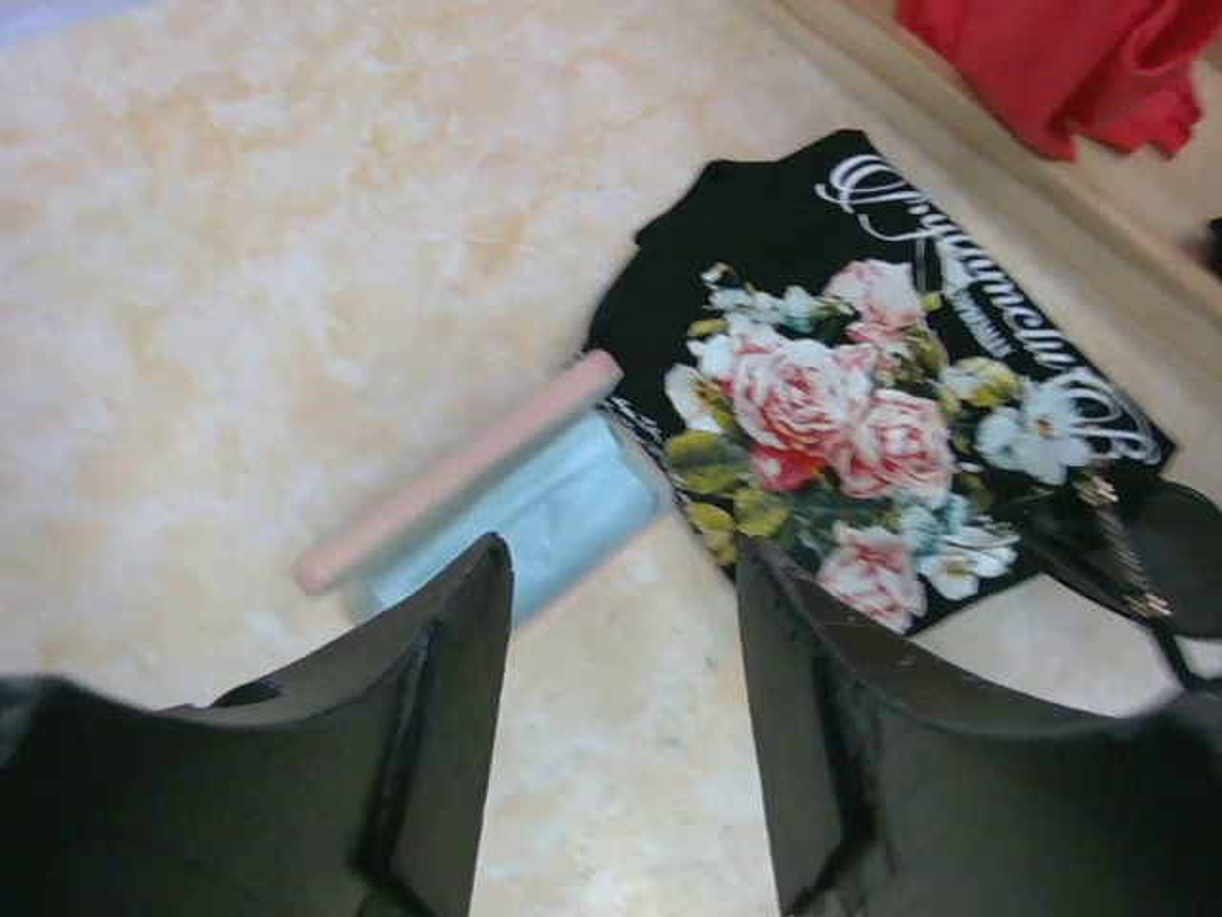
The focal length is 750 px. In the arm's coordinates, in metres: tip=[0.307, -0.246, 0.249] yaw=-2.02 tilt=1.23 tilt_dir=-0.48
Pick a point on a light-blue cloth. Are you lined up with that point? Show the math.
Light-blue cloth: pixel (579, 495)
Going straight down, the gripper lands at: (593, 666)
Gap right in the picture ≈ -0.009 m
Gap up in the picture ≈ 0.085 m
Picture right, in the arm's axes = (cos(yaw), sin(yaw)) = (cos(-2.02), sin(-2.02)) = (-0.434, -0.901)
Picture up, in the arm's axes = (-sin(yaw), cos(yaw)) = (0.901, -0.434)
Move = gap right × picture right + gap up × picture up = -0.009 × (-0.434, -0.901) + 0.085 × (0.901, -0.434) = (0.080, -0.029) m
New position = tip + move = (0.307, -0.246) + (0.080, -0.029) = (0.387, -0.275) m
Length of the move = √(0.080² + (-0.029)²) = 0.085 m
Lined up (within 0.02 m)? 0.085 ≥ 0.02, so no
